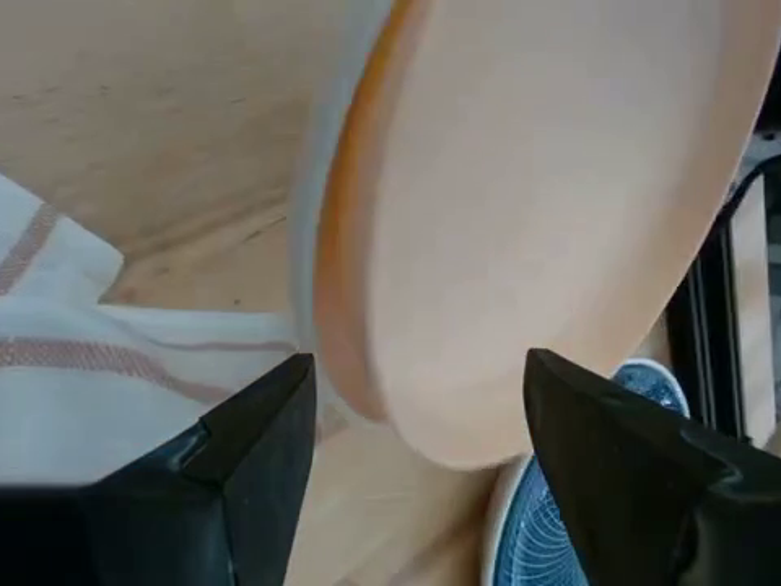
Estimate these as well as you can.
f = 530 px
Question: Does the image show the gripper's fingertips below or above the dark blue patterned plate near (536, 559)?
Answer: above

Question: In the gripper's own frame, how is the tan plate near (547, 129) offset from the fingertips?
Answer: right by 47 mm; up by 46 mm; forward by 76 mm

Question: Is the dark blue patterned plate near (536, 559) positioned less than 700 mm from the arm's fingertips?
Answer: yes

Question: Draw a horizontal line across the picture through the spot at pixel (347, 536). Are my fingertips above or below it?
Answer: above

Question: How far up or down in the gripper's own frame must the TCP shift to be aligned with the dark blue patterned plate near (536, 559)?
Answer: down by 218 mm

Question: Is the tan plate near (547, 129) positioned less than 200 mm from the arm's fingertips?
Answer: yes

